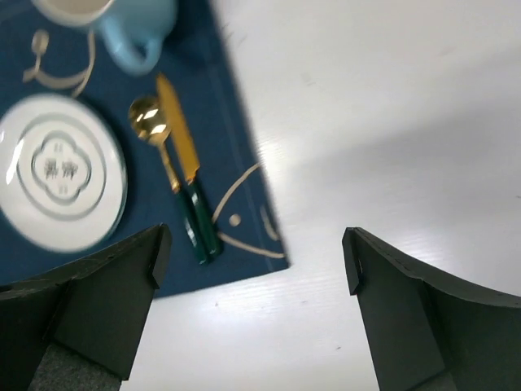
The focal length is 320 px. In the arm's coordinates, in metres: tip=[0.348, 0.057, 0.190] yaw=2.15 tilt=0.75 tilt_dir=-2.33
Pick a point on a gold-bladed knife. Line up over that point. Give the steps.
Gold-bladed knife: at (183, 142)
Where the gripper would land: (300, 186)
Gap right in the image: about -0.120 m
Gap up in the image: about 0.044 m
Image right, in the arm's axes = (cos(yaw), sin(yaw)) = (cos(2.15), sin(2.15)) = (-0.547, 0.837)
Image up, in the arm's axes = (-sin(yaw), cos(yaw)) = (-0.837, -0.547)
Move = gap right * image right + gap up * image up = -0.120 * (-0.547, 0.837) + 0.044 * (-0.837, -0.547) = (0.029, -0.125) m
Goal = tip + move = (0.348, 0.057) + (0.029, -0.125) = (0.377, -0.068) m
Distance to move = sqrt(0.029^2 + (-0.125)^2) = 0.128 m
Lined up to begin with (within 0.02 m)? 0.128 >= 0.02, so no
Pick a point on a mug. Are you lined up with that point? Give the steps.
Mug: at (129, 24)
Where the gripper would land: (300, 186)
Gap right in the image: about -0.124 m
Gap up in the image: about 0.134 m
Image right, in the arm's axes = (cos(yaw), sin(yaw)) = (cos(2.15), sin(2.15)) = (-0.547, 0.837)
Image up, in the arm's axes = (-sin(yaw), cos(yaw)) = (-0.837, -0.547)
Move = gap right * image right + gap up * image up = -0.124 * (-0.547, 0.837) + 0.134 * (-0.837, -0.547) = (-0.044, -0.177) m
Goal = tip + move = (0.348, 0.057) + (-0.044, -0.177) = (0.304, -0.120) m
Distance to move = sqrt((-0.044)^2 + (-0.177)^2) = 0.182 m
Lined up (within 0.02 m)? 0.182 >= 0.02, so no
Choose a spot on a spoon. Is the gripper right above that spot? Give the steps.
Spoon: at (145, 114)
Where the gripper would land: (300, 186)
Gap right in the image: about -0.159 m
Gap up in the image: about 0.073 m
Image right, in the arm's axes = (cos(yaw), sin(yaw)) = (cos(2.15), sin(2.15)) = (-0.547, 0.837)
Image up, in the arm's axes = (-sin(yaw), cos(yaw)) = (-0.837, -0.547)
Move = gap right * image right + gap up * image up = -0.159 * (-0.547, 0.837) + 0.073 * (-0.837, -0.547) = (0.026, -0.173) m
Goal = tip + move = (0.348, 0.057) + (0.026, -0.173) = (0.374, -0.116) m
Distance to move = sqrt(0.026^2 + (-0.173)^2) = 0.175 m
Lined up (within 0.02 m)? 0.175 >= 0.02, so no
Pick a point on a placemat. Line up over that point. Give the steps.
Placemat: at (76, 61)
Where the gripper would land: (300, 186)
Gap right in the image: about -0.240 m
Gap up in the image: about 0.130 m
Image right, in the arm's axes = (cos(yaw), sin(yaw)) = (cos(2.15), sin(2.15)) = (-0.547, 0.837)
Image up, in the arm's axes = (-sin(yaw), cos(yaw)) = (-0.837, -0.547)
Move = gap right * image right + gap up * image up = -0.240 * (-0.547, 0.837) + 0.130 * (-0.837, -0.547) = (0.022, -0.272) m
Goal = tip + move = (0.348, 0.057) + (0.022, -0.272) = (0.370, -0.215) m
Distance to move = sqrt(0.022^2 + (-0.272)^2) = 0.273 m
Lined up to begin with (within 0.02 m)? 0.273 >= 0.02, so no
